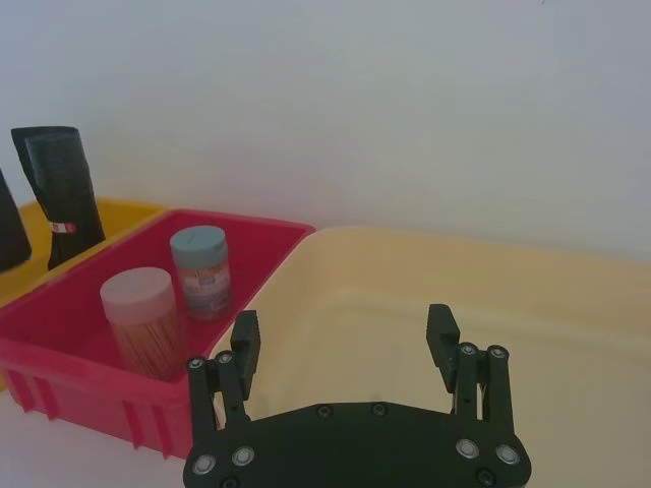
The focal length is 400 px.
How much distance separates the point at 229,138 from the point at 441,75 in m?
0.234

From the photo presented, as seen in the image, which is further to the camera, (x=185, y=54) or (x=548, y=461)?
(x=185, y=54)

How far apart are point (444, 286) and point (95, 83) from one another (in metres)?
0.458

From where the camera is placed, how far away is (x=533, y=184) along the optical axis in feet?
1.255

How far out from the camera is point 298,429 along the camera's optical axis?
0.362 ft

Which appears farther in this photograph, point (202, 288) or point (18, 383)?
point (202, 288)

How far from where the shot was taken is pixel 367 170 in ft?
1.370

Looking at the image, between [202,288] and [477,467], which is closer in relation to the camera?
[477,467]

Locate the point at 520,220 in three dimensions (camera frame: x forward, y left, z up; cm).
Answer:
(40.1, -19.4, 2.4)

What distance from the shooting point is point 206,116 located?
0.443 m

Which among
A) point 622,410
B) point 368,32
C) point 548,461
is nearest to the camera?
point 548,461

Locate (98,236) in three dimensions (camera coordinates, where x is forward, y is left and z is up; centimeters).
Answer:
(42.4, 24.5, 0.8)

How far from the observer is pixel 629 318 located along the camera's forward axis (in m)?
0.354

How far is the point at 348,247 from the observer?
0.409m

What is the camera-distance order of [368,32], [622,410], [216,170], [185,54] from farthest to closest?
1. [216,170]
2. [185,54]
3. [368,32]
4. [622,410]

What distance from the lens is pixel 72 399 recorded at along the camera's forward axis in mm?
259

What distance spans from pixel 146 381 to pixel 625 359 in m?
0.375

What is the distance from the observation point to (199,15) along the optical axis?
1.287 ft

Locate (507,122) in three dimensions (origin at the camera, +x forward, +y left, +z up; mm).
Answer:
(365, -165, 112)

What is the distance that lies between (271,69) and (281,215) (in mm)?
159

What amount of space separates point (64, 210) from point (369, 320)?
32.0cm

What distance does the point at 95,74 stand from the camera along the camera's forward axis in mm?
460

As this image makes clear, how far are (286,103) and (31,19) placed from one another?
1.049 feet
